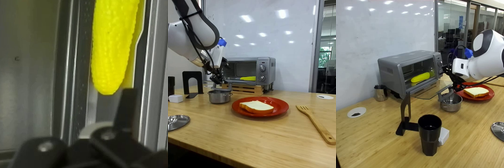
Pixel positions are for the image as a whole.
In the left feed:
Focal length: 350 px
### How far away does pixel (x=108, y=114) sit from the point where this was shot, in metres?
0.421m

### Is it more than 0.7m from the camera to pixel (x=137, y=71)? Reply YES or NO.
NO

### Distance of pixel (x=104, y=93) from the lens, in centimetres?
41.6cm

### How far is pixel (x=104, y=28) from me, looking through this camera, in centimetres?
37.4cm

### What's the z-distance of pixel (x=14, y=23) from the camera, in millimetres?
523mm

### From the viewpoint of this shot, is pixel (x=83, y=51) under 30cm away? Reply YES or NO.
NO

